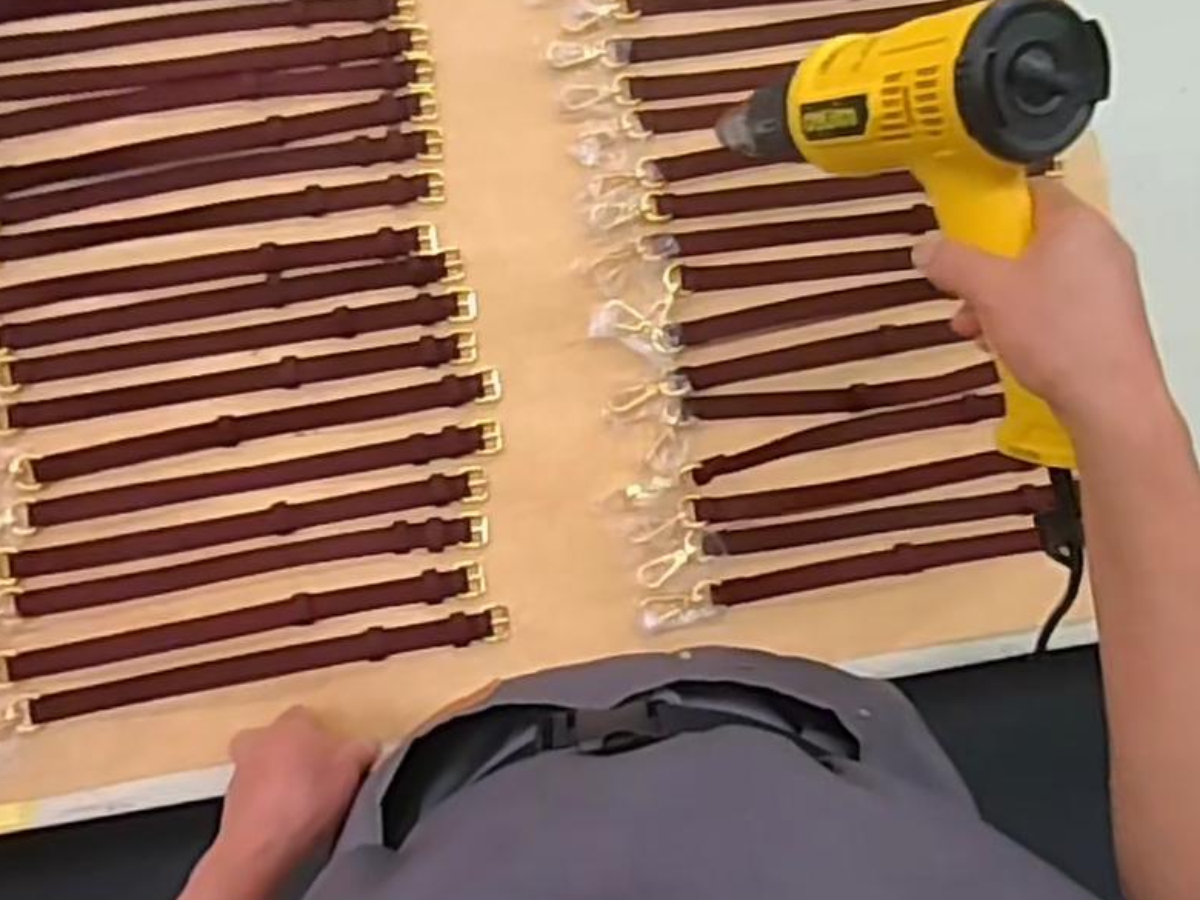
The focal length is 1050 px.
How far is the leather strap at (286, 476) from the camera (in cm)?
66.3
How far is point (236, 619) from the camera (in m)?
0.646
